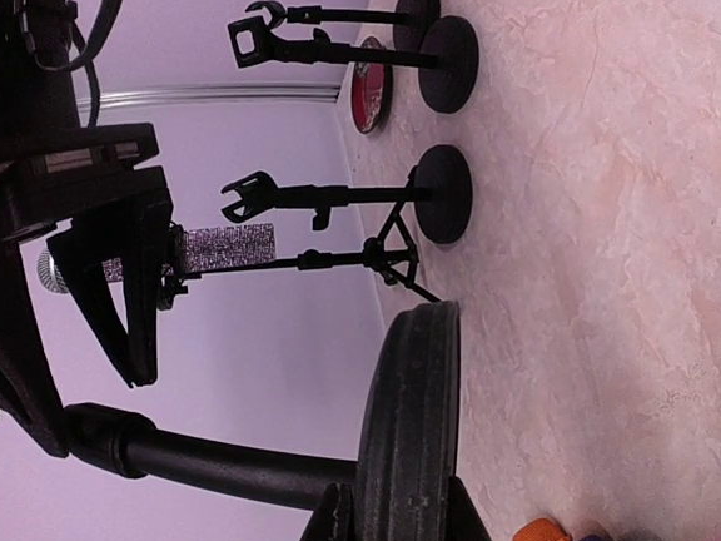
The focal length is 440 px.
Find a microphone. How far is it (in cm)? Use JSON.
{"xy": [207, 249], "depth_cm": 37.3}
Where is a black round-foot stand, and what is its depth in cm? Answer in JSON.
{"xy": [441, 172], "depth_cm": 46.3}
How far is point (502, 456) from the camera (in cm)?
41.9
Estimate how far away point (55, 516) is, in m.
0.478
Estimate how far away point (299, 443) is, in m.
0.634
